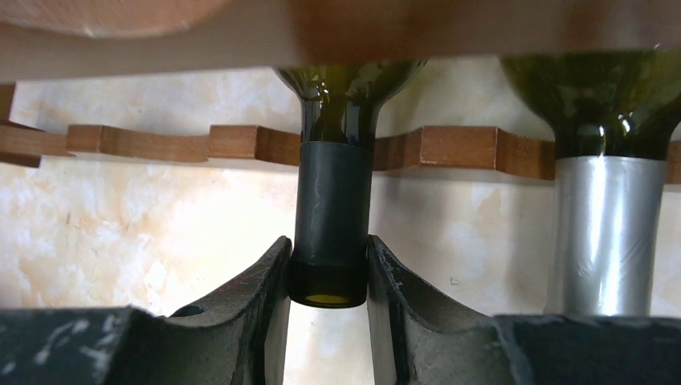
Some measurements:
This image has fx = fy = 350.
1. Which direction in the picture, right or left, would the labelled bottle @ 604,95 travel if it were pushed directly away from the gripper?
right
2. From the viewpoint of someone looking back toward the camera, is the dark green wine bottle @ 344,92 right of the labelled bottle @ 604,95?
yes
